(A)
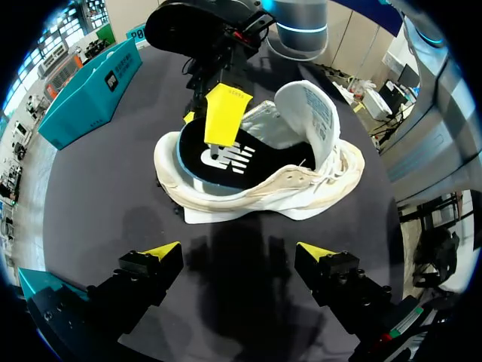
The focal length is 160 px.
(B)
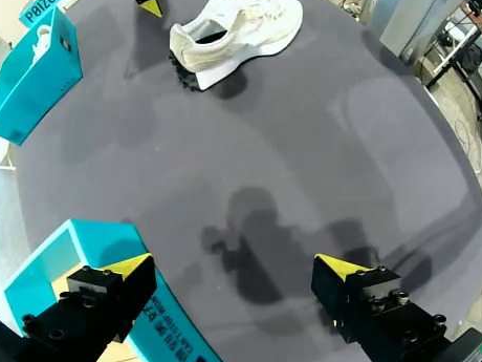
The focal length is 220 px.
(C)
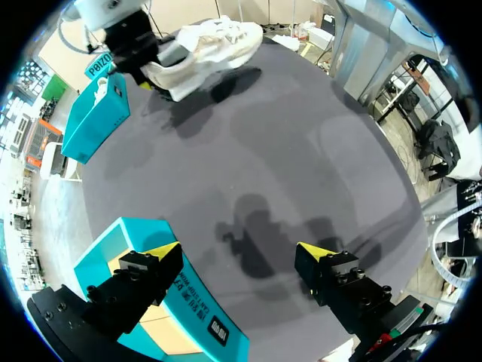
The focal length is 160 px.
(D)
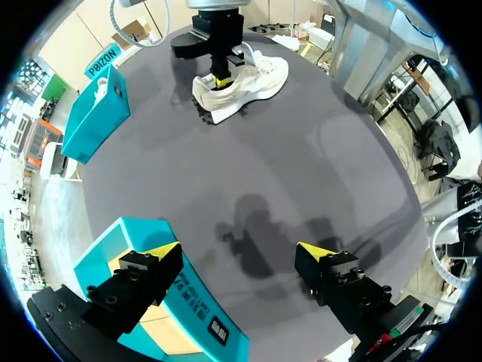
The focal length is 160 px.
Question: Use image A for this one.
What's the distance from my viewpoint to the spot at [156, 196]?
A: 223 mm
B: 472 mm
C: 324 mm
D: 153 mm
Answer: A

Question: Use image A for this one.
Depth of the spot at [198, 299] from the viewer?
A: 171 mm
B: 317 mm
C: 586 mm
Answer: A

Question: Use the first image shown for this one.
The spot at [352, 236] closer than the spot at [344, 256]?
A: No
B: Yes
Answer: A

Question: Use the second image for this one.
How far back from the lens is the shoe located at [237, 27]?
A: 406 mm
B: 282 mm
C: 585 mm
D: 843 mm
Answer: B

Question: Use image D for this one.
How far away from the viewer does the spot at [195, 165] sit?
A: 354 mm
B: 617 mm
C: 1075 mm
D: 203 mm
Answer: A

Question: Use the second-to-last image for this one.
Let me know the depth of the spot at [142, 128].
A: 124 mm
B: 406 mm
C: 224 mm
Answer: B

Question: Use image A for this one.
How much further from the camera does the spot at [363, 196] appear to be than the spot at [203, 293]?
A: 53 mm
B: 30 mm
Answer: A

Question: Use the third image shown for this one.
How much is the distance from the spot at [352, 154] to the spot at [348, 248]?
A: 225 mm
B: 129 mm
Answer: A

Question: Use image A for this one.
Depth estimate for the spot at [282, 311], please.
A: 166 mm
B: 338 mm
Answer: A

